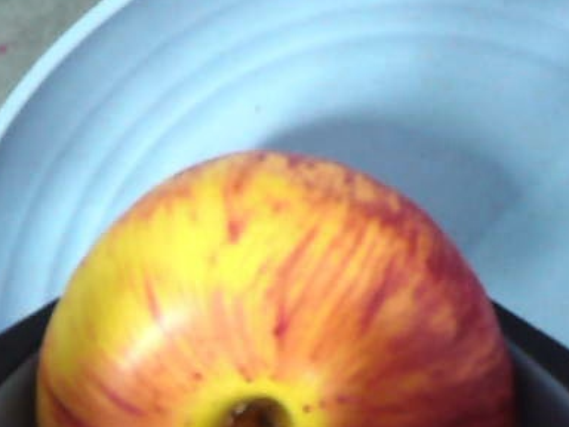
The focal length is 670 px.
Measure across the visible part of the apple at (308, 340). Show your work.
Physical size ≈ 6.2 cm
Edges: (45, 340), (503, 340)
Apparent size = 503 − 45 = 458 px
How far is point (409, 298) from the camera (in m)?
0.082
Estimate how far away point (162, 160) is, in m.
0.147
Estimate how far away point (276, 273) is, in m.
0.079
